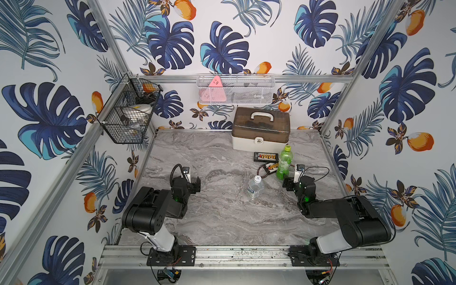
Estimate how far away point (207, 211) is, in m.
0.887
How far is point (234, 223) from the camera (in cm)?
85.4
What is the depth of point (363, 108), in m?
0.878
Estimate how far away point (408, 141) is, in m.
0.660
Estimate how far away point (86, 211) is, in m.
0.688
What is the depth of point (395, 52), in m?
0.730
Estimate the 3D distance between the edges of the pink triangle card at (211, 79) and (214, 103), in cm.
11.5
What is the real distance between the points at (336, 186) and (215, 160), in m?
0.696
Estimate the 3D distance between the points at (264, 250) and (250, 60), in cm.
90.6
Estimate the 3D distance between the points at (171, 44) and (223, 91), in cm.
32.1
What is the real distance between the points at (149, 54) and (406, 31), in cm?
109.2
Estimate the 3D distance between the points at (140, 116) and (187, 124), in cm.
43.7
